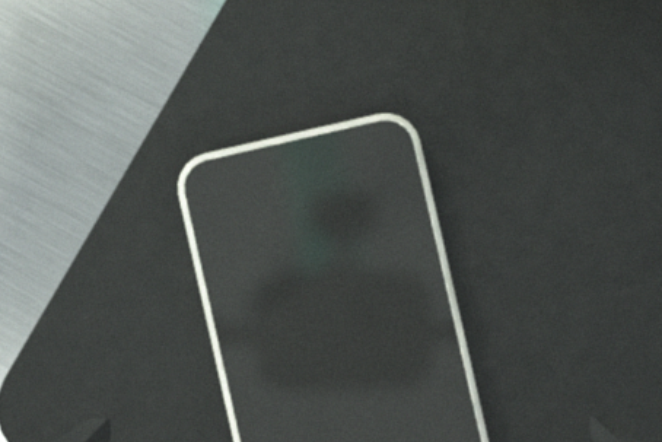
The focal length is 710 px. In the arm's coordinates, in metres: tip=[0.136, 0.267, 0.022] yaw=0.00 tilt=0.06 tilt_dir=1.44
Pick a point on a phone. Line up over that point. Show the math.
Phone: pixel (337, 323)
Where the gripper would land: (347, 388)
Gap right in the image ~ -0.003 m
Gap up in the image ~ 0.018 m
Image right, in the arm's axes = (cos(yaw), sin(yaw)) = (cos(0.00), sin(0.00)) = (1.000, 0.000)
Image up, in the arm's axes = (-sin(yaw), cos(yaw)) = (0.000, 1.000)
Move = gap right * image right + gap up * image up = -0.003 * (1.000, 0.000) + 0.018 * (0.000, 1.000) = (-0.003, 0.018) m
Goal = tip + move = (0.136, 0.267) + (-0.003, 0.018) = (0.133, 0.285) m
Length of the move = sqrt((-0.003)**2 + 0.018**2) = 0.018 m
Already lined up (within 0.02 m)? 0.018 < 0.02, so yes
